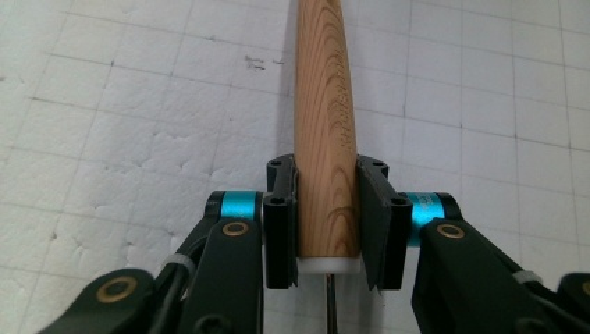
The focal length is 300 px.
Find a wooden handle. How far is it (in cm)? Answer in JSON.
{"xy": [324, 131], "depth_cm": 8.2}
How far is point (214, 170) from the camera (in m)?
0.113
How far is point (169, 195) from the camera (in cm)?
10.9
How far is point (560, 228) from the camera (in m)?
0.117
